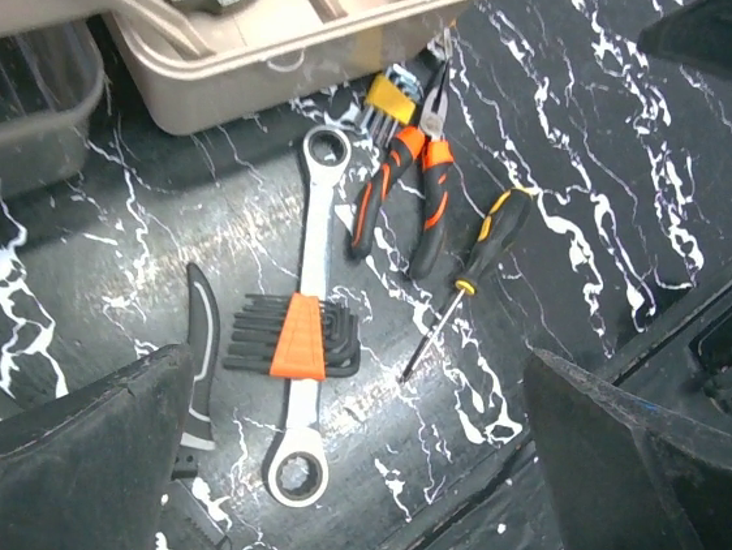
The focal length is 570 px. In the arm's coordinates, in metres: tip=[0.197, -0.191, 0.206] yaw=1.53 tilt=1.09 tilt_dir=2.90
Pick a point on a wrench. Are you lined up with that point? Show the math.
Wrench: at (300, 445)
Going straight down, the gripper lands at: (240, 376)
Offset right in the picture: about 0.034 m
Offset up in the picture: about -0.039 m
Picture right, in the arm's axes = (cos(yaw), sin(yaw)) = (cos(1.53), sin(1.53)) = (0.041, 0.999)
Picture up, in the arm's axes = (-sin(yaw), cos(yaw)) = (-0.999, 0.041)
Move = offset right * picture right + offset up * picture up = 0.034 * (0.041, 0.999) + (-0.039) * (-0.999, 0.041) = (0.040, 0.032) m
New position = tip + move = (0.197, -0.191) + (0.040, 0.032) = (0.237, -0.159) m
Length of the move = sqrt(0.040^2 + 0.032^2) = 0.051 m
Lined up (within 0.02 m)? 0.051 >= 0.02, so no
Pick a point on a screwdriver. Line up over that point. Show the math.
Screwdriver: at (507, 215)
Going straight down, the gripper lands at: (240, 376)
Offset right in the picture: about 0.169 m
Offset up in the picture: about 0.109 m
Picture right, in the arm's axes = (cos(yaw), sin(yaw)) = (cos(1.53), sin(1.53)) = (0.041, 0.999)
Picture up, in the arm's axes = (-sin(yaw), cos(yaw)) = (-0.999, 0.041)
Move = offset right * picture right + offset up * picture up = 0.169 * (0.041, 0.999) + 0.109 * (-0.999, 0.041) = (-0.102, 0.173) m
New position = tip + move = (0.197, -0.191) + (-0.102, 0.173) = (0.095, -0.018) m
Length of the move = sqrt((-0.102)^2 + 0.173^2) = 0.201 m
Lined up to begin with (within 0.02 m)? 0.201 >= 0.02, so no
